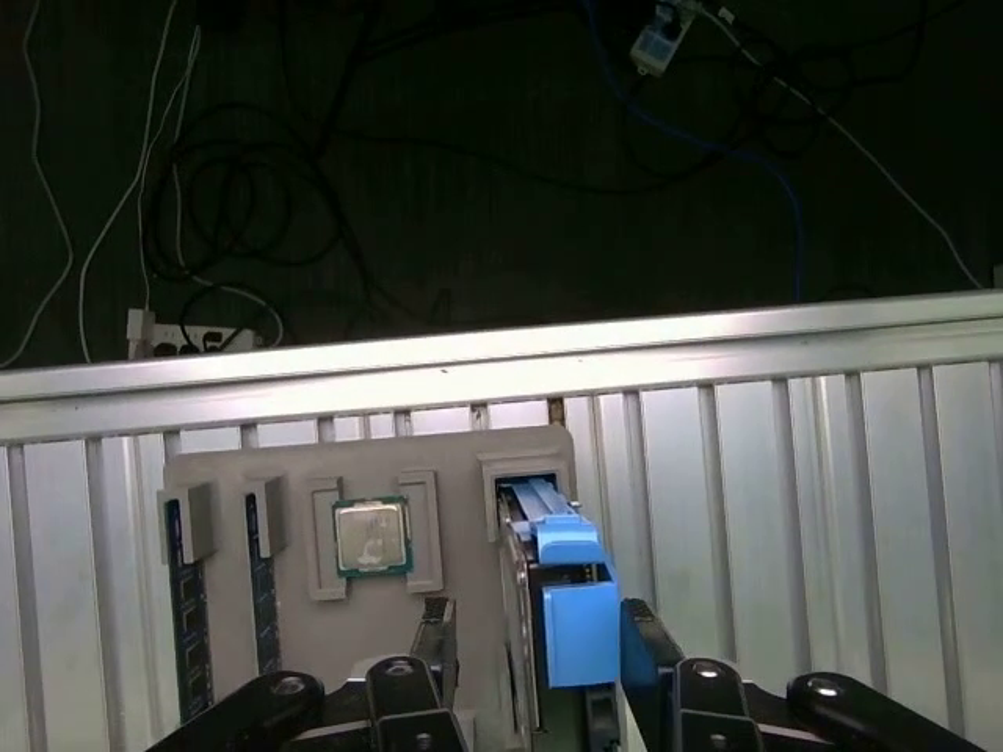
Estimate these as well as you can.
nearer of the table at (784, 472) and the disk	disk
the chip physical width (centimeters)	3.6
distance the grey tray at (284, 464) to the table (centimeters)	26.0
